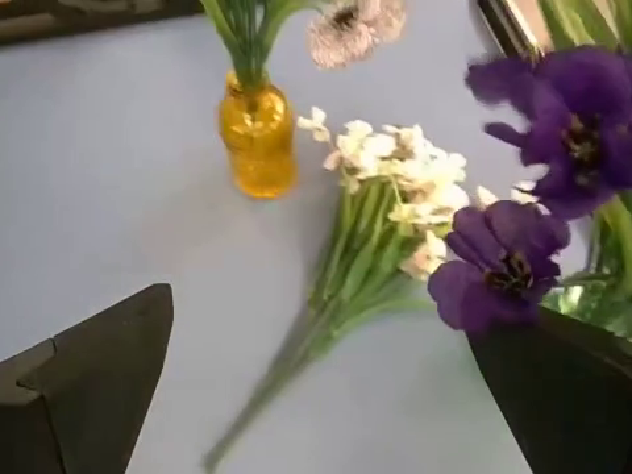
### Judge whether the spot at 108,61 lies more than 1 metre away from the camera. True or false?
false

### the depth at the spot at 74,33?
0.529 metres

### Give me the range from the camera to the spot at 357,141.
0.379 metres

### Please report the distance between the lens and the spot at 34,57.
0.517 metres

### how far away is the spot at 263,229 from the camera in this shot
0.401 metres

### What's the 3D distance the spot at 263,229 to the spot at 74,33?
0.392 metres

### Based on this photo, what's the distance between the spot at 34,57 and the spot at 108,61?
0.104 metres

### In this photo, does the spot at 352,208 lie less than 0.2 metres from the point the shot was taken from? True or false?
false

